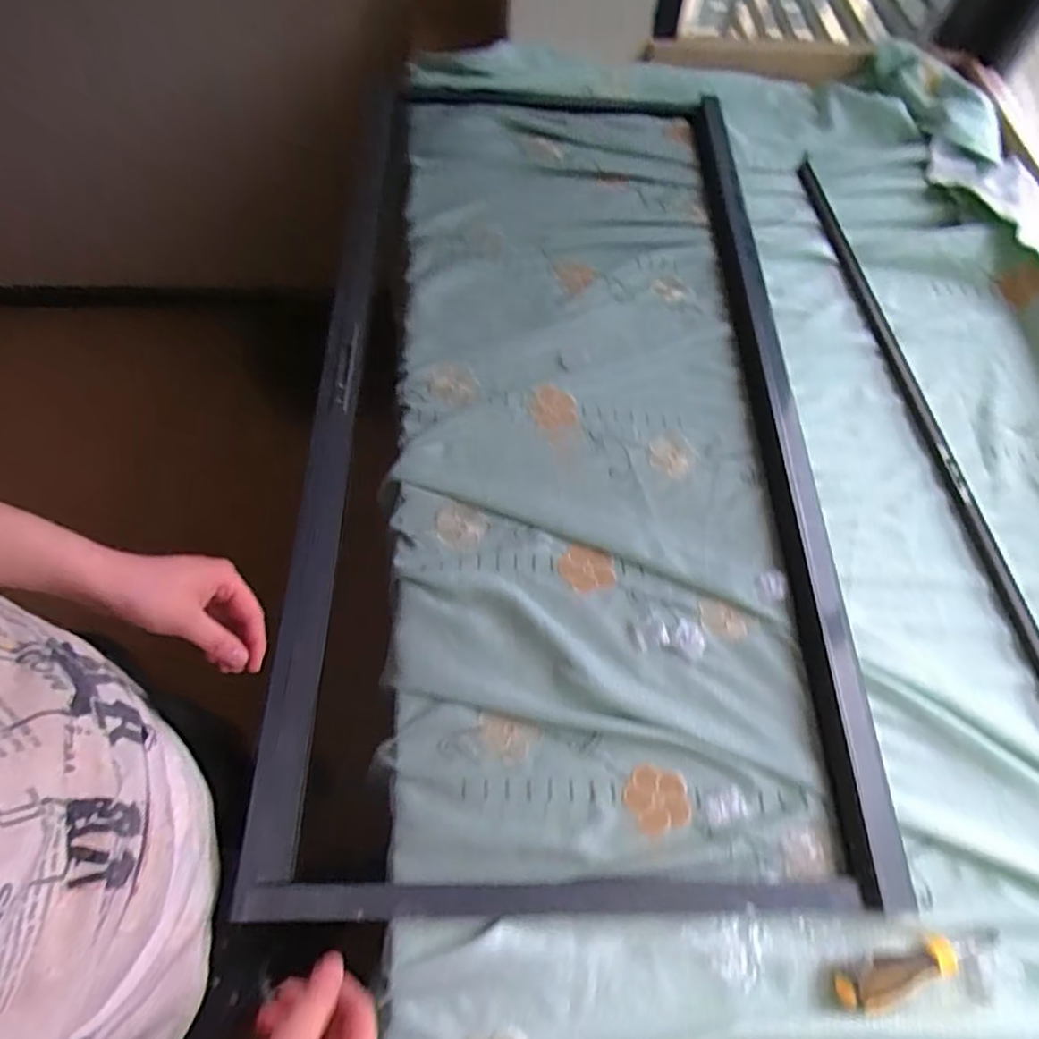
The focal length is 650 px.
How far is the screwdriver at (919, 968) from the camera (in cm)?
55.3
